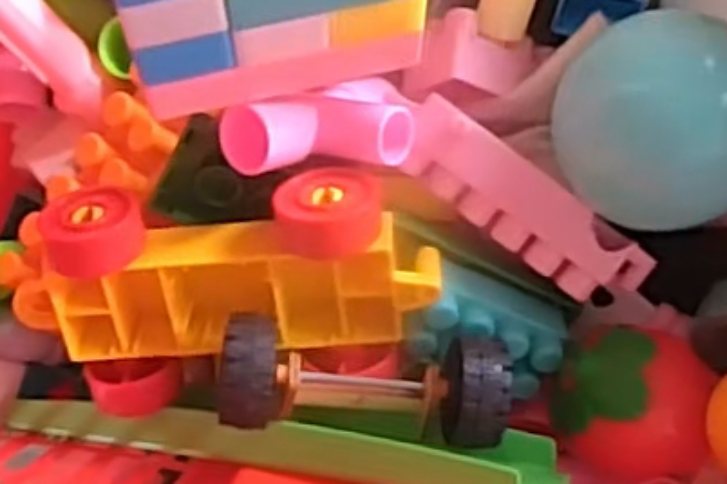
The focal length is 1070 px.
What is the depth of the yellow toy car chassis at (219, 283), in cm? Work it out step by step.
Edges: (15, 313), (443, 280)
Physical span ≈ 12.0 cm
Span in pixels = sqrt((443 - 15)^2 + (313 - 280)^2) = 429 px
Depth = focal length * physical span / span in pixels = 1070 * 12.0 / 429 = 29.9 cm
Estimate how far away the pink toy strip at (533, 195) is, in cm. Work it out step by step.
Edges: (409, 107), (643, 281)
Physical span ≈ 8.2 cm
Span in pixels = sqrt((643 - 409)^2 + (281 - 107)^2) = 292 px
Depth = focal length * physical span / span in pixels = 1070 * 8.2 / 292 = 30.0 cm
